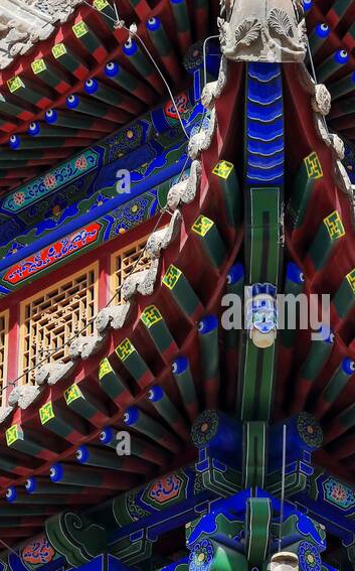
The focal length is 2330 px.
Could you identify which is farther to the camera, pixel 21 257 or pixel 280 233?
pixel 21 257

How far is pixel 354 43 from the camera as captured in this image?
1665 cm

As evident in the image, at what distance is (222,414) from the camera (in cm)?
1386

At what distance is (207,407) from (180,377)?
19.0 inches

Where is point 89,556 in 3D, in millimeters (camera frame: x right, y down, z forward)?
(-548, 1675, 14443)

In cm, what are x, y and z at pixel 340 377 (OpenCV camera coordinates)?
(94, 53, 1352)

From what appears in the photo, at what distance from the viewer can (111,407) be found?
13551 mm

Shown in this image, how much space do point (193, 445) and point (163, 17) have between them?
3871mm

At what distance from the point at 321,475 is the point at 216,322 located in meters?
1.45

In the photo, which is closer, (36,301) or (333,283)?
(333,283)

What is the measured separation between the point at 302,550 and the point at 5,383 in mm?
4223

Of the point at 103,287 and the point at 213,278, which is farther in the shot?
the point at 103,287

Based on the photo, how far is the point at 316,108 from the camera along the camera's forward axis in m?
13.0

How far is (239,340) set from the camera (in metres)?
13.3

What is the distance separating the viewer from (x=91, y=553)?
1445 centimetres

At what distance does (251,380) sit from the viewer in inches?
529

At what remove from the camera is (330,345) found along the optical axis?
13330 mm

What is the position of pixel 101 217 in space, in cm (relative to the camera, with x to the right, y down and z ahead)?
(-57, -51, 1738)

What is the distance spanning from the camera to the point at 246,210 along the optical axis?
43.0ft

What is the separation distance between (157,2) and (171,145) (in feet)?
3.61

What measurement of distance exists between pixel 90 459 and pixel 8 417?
588mm
